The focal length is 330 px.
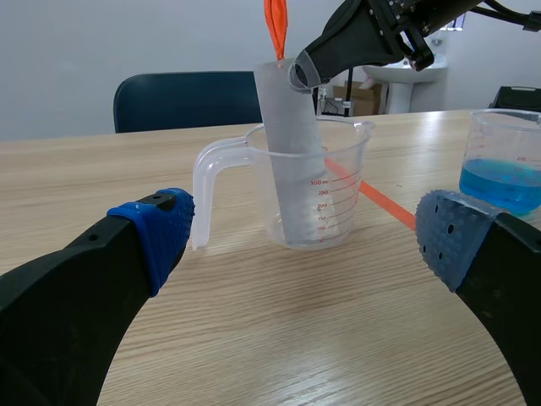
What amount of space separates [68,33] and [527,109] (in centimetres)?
241.6

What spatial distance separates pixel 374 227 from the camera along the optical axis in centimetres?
30.0

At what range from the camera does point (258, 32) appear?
1.50 metres

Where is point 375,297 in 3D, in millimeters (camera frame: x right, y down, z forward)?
(68, 59, 220)

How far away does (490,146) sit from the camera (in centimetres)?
30.6

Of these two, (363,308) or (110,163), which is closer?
(363,308)

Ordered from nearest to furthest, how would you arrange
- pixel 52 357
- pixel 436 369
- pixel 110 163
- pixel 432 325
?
pixel 52 357 < pixel 436 369 < pixel 432 325 < pixel 110 163

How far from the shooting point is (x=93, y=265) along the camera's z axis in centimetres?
7.6

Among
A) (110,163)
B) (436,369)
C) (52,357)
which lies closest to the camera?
(52,357)

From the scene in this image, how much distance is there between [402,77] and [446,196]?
7.979ft

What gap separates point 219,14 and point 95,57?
561 millimetres

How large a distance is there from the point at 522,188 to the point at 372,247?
0.527ft

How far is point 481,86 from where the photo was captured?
7.604 feet

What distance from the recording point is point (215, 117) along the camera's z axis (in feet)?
2.45

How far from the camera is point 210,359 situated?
0.574 ft

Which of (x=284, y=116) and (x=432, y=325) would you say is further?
(x=284, y=116)

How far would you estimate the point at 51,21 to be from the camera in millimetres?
864

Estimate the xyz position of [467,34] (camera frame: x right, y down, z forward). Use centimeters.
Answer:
(132.9, -119.6, 224.7)

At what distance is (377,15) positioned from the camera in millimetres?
223

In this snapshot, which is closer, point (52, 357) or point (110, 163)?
point (52, 357)

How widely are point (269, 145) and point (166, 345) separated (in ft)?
0.56

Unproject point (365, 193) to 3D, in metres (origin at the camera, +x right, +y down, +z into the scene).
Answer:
(0.102, -0.017, 0.369)

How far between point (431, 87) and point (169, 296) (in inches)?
108.32
